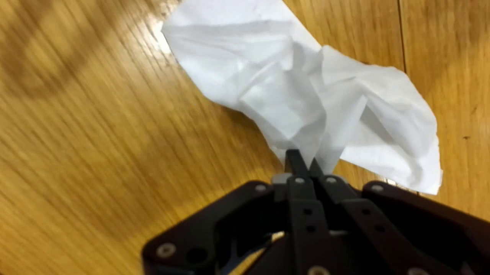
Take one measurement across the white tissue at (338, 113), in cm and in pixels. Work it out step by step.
Real size ≈ 18.5 cm
Opposite edges: (171, 14), (441, 174)
Size in the image = √((441 - 171)² + (174 - 14)²) = 314 px
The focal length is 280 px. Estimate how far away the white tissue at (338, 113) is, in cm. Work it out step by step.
Depth = focal length × real size / size in the image = 280 × 18.5 / 314 = 16.5 cm
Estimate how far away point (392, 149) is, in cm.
17.3
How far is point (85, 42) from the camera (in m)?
0.154
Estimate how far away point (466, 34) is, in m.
0.166
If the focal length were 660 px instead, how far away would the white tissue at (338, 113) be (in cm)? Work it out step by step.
Depth = focal length × real size / size in the image = 660 × 18.5 / 314 = 38.9 cm
